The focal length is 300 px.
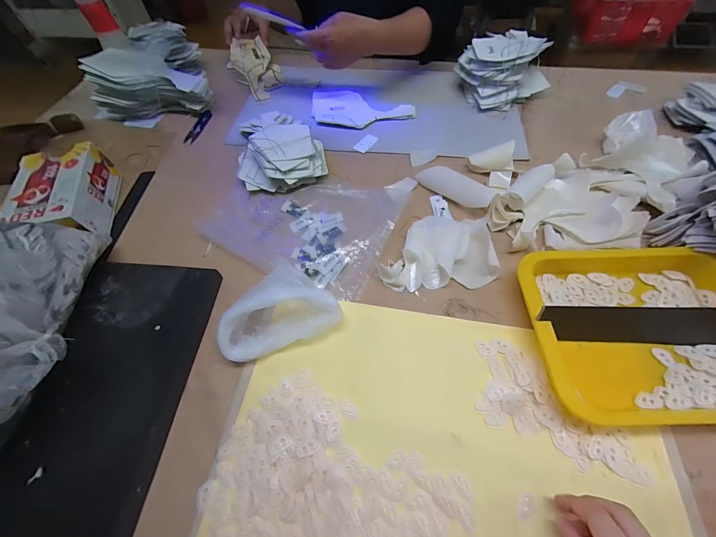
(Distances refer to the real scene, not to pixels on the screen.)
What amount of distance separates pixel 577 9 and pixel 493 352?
214.3 cm

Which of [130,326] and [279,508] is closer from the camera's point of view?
[279,508]

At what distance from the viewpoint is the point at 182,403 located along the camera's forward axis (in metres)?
0.34

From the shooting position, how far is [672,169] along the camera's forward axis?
0.49m

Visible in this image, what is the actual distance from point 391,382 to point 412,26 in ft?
1.99

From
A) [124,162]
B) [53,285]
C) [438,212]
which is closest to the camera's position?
[53,285]

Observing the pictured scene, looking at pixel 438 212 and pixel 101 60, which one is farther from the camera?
pixel 101 60

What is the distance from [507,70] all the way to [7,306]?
0.78 m

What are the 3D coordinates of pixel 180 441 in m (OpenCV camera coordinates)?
(-0.193, 0.188, 0.328)

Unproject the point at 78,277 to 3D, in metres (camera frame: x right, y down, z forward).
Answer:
(-0.341, 0.012, 0.371)

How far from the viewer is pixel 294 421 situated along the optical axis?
12.87 inches

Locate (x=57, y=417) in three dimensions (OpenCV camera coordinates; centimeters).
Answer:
(-32.0, 15.9, 32.3)

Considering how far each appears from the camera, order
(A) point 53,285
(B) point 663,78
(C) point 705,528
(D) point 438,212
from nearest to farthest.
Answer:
(C) point 705,528 < (A) point 53,285 < (D) point 438,212 < (B) point 663,78

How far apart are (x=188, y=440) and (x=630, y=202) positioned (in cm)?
66.5

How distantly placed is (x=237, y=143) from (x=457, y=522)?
65.7 centimetres

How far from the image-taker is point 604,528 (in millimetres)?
228

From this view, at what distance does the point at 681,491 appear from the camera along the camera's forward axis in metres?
0.28

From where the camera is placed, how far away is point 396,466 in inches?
12.07

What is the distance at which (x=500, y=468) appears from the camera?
0.991 feet

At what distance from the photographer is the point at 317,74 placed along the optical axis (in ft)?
2.28

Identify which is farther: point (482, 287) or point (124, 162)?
point (124, 162)

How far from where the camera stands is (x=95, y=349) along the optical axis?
35.6 cm

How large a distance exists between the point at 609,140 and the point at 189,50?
842 mm
